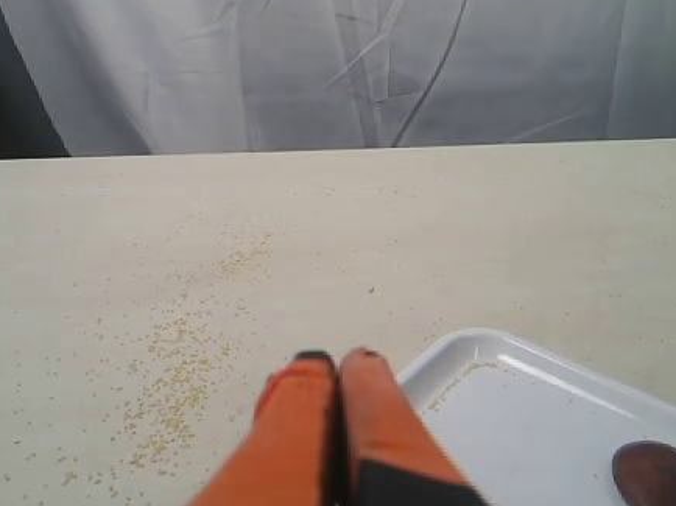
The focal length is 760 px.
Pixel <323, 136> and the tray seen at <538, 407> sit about 0.496 meters from each other.
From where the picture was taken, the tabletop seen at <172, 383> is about 0.420 meters away.
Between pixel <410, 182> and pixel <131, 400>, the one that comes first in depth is pixel <131, 400>.
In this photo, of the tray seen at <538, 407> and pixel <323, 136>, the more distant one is pixel <323, 136>.
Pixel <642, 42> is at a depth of 0.786 meters.
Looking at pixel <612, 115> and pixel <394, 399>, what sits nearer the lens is pixel <394, 399>.
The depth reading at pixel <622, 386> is 0.401 meters.
